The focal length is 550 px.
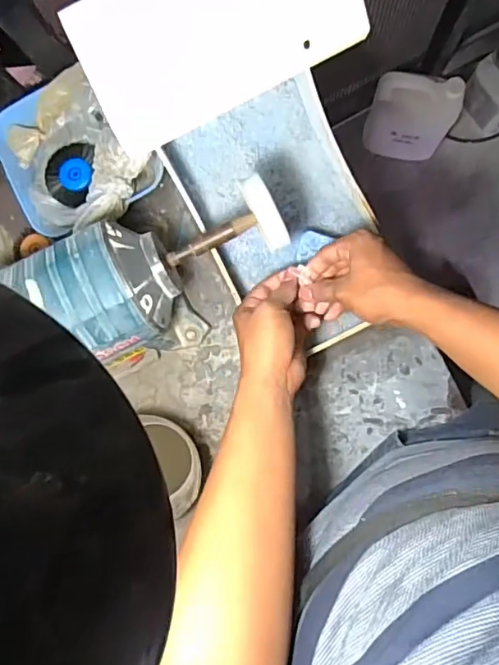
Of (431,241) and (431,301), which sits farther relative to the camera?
(431,241)

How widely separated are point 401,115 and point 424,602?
1.07m

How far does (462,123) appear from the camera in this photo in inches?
53.29

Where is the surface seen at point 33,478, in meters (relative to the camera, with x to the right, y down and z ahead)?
(-0.043, 0.029, 0.112)

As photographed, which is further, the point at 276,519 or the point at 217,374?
the point at 217,374

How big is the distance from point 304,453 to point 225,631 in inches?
12.15

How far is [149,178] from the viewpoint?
68.0 cm

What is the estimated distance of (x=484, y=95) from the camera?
1231 mm

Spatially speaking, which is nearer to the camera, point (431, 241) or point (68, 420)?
point (68, 420)

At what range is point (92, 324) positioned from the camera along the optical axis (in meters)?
0.52

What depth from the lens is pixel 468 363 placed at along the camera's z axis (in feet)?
1.52

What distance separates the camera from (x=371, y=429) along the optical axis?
0.66 m

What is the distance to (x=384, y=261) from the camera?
49.6 cm

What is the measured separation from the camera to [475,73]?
3.959 ft

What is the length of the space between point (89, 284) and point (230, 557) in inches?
10.51

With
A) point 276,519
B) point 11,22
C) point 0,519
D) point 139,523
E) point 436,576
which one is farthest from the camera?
point 11,22

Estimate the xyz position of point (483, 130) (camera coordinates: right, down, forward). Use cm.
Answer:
(57.7, -49.7, 131.4)

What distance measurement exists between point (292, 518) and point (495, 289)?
3.526ft

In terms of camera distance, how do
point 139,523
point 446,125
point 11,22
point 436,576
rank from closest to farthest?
point 139,523 → point 436,576 → point 11,22 → point 446,125

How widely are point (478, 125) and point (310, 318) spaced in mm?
995

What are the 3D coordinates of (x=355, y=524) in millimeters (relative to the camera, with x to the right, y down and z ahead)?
(82, 147, 433)

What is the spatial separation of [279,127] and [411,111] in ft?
2.01

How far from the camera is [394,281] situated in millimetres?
486
